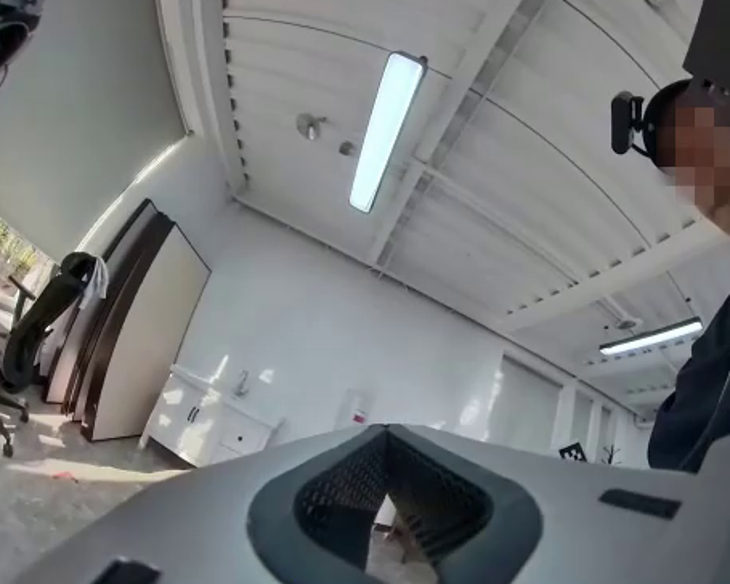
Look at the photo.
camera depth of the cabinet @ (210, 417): 1.724 m
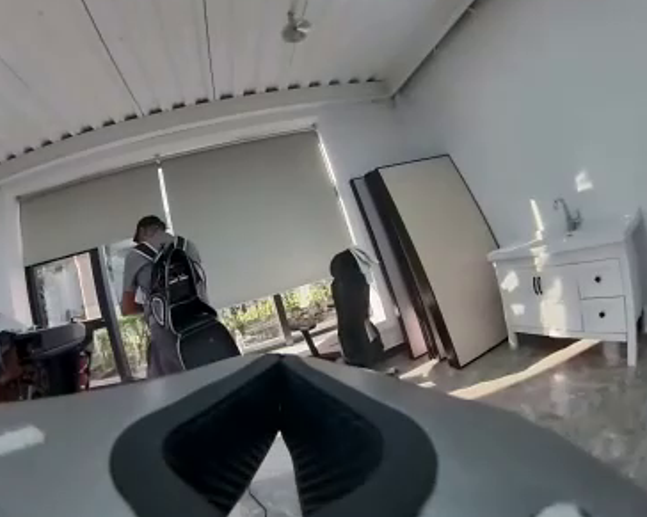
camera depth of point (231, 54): 1.773 m
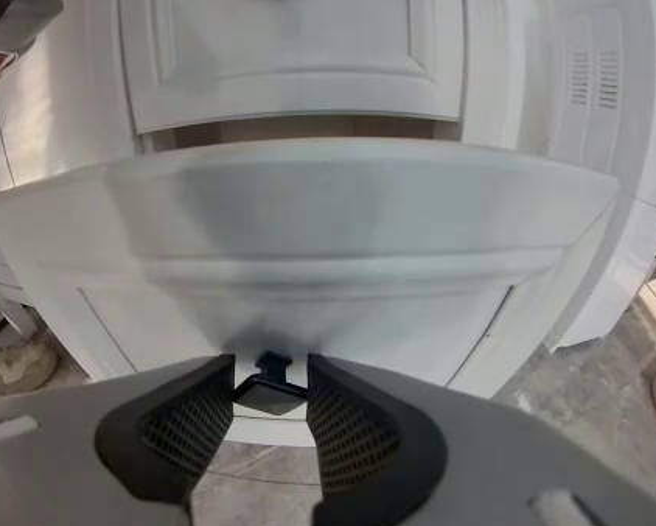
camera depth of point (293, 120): 0.176 m
